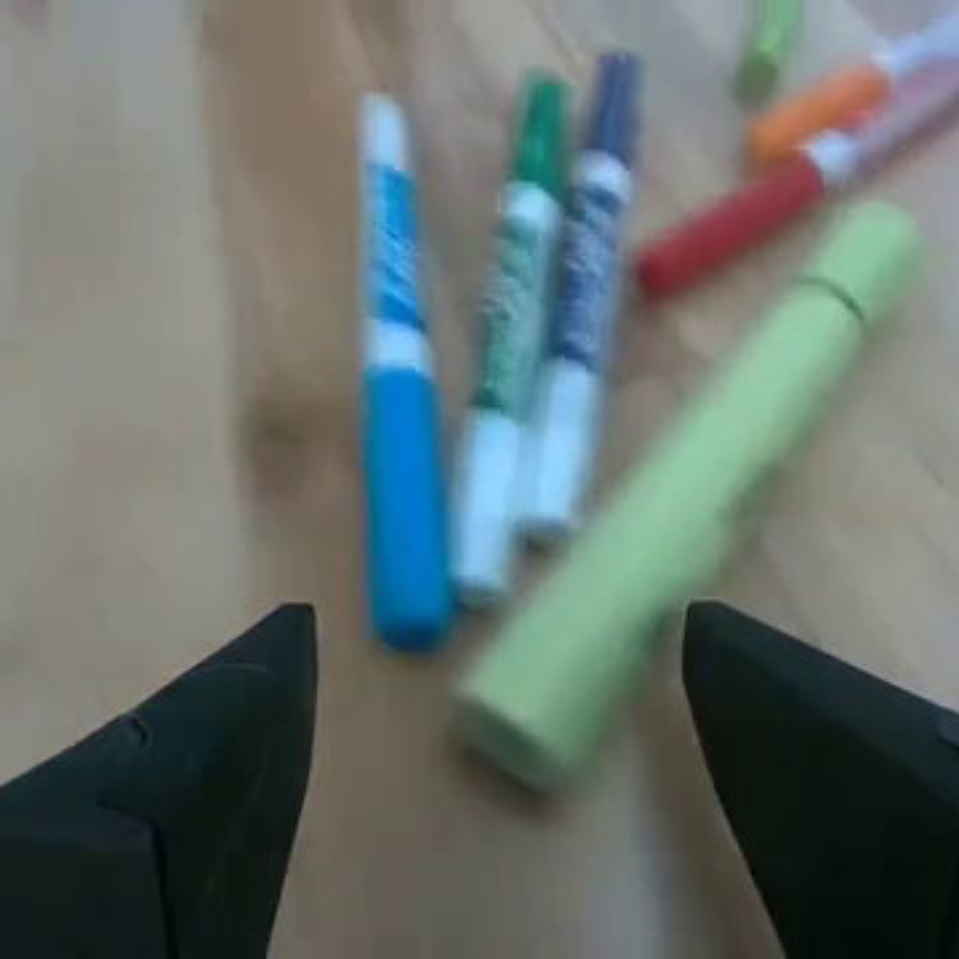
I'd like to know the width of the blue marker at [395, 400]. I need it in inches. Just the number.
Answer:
0.5
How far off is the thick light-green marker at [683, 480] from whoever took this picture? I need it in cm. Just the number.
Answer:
12.2
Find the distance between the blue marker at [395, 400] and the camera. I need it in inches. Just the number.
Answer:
5.5
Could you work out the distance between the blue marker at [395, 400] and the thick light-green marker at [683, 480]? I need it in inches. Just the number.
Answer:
1.8
